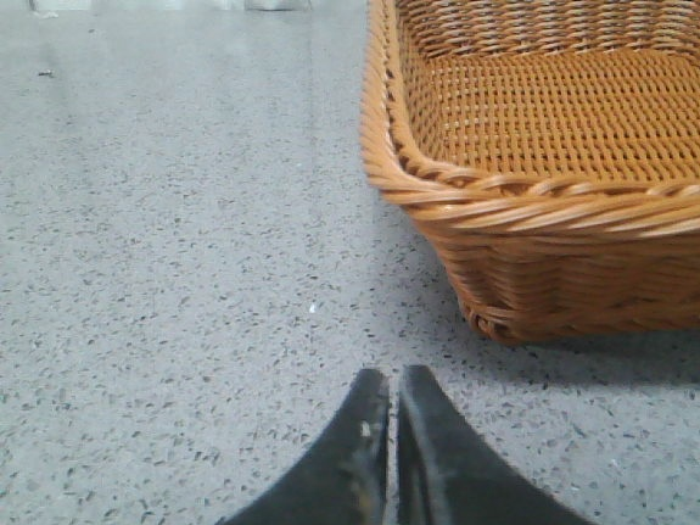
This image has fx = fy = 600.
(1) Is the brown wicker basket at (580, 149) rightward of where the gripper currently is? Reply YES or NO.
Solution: YES
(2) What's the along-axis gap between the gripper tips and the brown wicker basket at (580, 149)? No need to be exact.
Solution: 199 mm
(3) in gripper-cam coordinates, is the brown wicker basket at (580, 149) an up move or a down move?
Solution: up
